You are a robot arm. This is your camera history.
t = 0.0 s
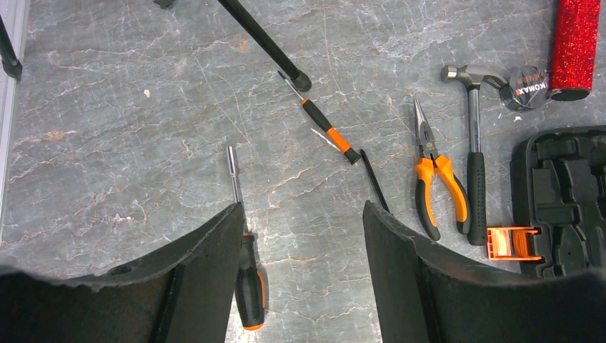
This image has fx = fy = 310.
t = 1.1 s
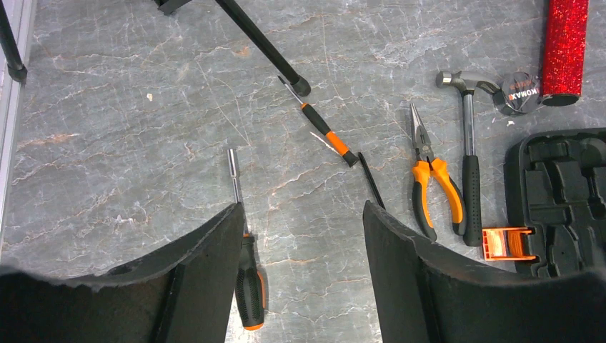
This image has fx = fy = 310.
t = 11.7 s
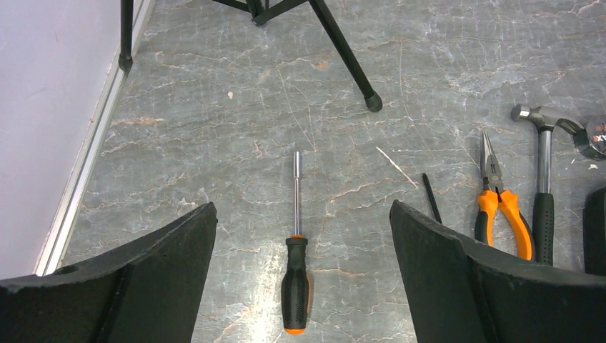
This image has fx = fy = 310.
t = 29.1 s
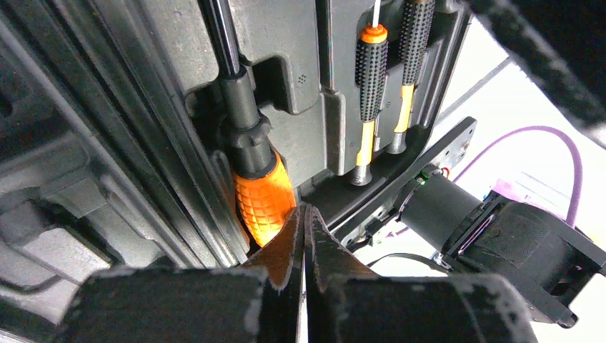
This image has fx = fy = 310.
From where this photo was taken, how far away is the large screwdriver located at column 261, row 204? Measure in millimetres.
124
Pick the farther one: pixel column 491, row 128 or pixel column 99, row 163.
pixel column 491, row 128
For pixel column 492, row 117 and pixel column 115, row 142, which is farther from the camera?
pixel column 492, row 117
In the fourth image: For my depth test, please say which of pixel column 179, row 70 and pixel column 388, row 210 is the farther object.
pixel column 388, row 210
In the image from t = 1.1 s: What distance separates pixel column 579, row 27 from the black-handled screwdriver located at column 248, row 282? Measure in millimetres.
495
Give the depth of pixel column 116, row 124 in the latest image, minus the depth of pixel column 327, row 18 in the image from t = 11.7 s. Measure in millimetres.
-220
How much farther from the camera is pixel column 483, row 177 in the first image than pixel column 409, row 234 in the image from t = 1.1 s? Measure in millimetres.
249
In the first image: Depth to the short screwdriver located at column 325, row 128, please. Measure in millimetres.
359
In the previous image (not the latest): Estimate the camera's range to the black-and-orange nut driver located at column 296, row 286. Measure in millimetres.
315
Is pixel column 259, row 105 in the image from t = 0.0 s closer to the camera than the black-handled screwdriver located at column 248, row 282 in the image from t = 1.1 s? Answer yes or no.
No
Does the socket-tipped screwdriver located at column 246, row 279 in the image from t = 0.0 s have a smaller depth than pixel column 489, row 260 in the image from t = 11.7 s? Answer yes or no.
No
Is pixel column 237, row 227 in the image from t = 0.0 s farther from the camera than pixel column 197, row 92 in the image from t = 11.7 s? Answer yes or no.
No
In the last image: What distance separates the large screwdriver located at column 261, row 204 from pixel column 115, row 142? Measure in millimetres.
56
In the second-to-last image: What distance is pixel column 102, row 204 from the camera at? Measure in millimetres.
376
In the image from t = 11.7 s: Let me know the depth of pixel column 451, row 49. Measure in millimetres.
409
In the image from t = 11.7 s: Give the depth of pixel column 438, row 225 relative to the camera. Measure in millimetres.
116
